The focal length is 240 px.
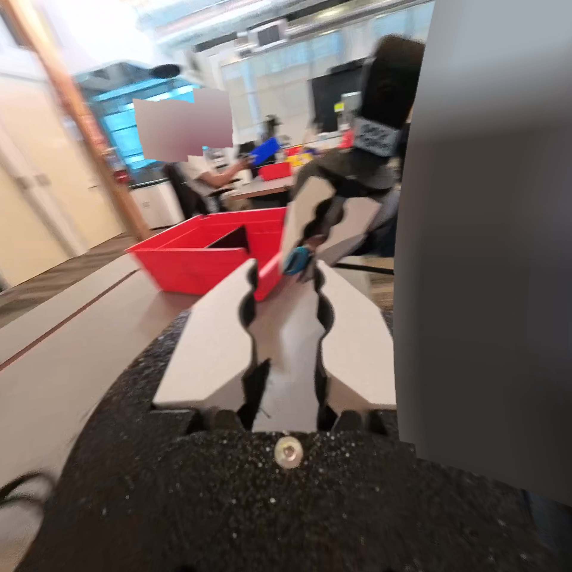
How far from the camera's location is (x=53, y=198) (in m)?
3.582

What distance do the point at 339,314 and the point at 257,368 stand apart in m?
0.218

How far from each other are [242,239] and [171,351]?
50.2cm

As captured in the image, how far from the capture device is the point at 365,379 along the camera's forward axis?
0.069 meters

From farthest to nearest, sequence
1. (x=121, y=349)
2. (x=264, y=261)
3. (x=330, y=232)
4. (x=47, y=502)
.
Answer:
(x=264, y=261)
(x=121, y=349)
(x=47, y=502)
(x=330, y=232)

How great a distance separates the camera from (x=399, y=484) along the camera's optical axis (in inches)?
1.79

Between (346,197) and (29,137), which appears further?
(29,137)

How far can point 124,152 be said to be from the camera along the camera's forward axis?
4697 millimetres

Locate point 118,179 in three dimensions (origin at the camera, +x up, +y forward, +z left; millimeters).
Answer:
(1384, 3119, 2182)

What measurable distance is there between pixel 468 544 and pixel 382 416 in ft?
0.079

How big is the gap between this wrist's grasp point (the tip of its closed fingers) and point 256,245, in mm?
439

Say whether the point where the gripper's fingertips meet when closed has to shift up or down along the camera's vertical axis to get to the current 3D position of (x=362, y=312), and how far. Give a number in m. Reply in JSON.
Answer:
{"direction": "down", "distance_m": 0.026}

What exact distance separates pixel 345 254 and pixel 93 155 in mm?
3966

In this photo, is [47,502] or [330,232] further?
[47,502]

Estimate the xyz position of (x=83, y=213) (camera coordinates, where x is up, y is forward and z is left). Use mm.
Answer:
(1209, 4016, 3393)

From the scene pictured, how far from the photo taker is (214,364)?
2.86 inches

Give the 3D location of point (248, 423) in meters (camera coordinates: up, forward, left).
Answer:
(-0.132, 0.230, 0.036)

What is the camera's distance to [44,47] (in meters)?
2.467

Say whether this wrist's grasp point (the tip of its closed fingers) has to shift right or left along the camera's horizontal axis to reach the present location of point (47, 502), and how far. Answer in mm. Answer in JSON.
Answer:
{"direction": "left", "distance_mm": 201}

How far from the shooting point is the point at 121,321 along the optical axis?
1.447 feet

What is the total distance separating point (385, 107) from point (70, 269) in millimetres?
4334

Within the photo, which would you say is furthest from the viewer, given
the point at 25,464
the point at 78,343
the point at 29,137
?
the point at 29,137

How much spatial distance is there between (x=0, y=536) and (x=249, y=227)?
52.1 cm

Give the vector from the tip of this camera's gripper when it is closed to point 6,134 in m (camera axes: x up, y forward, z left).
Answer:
(1.959, 2.969, 3.632)

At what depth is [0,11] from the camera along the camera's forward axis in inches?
122.22

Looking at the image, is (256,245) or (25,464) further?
(256,245)

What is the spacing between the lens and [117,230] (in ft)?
15.320
